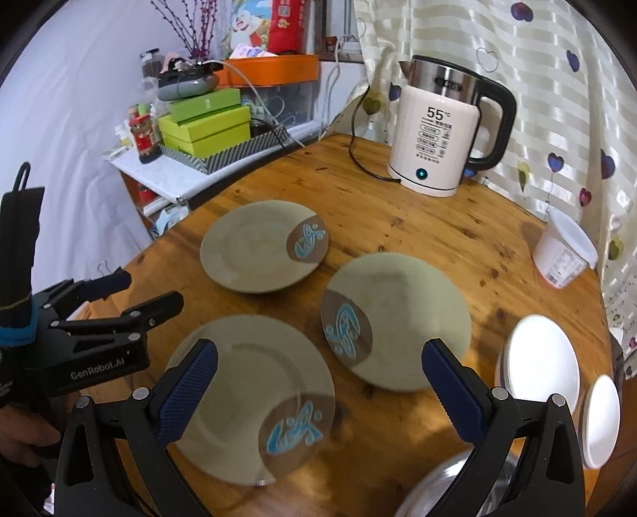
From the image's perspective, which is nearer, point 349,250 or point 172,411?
point 172,411

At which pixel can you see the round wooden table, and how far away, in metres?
(398, 223), 0.328 metres

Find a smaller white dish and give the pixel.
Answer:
(601, 422)

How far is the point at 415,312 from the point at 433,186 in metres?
0.26

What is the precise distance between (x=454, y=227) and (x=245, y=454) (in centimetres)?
38.5

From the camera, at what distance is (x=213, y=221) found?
32.6 centimetres

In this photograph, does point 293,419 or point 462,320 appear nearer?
point 293,419

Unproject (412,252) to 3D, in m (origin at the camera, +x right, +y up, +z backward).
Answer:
(0.119, 0.022, -0.291)

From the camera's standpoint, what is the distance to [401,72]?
1.262 feet

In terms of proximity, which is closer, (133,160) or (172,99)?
(172,99)

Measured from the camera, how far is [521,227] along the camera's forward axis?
1.149 ft

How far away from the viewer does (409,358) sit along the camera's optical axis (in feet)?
0.64

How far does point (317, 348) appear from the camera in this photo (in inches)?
8.38

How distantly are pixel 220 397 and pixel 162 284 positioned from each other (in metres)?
0.16

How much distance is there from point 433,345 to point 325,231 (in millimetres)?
207

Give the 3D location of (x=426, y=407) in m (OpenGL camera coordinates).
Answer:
(0.094, -0.121, -0.174)

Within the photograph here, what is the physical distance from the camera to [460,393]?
0.223 feet

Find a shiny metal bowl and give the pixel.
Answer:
(442,481)

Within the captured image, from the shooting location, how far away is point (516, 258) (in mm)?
294

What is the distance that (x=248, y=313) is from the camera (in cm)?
23.5
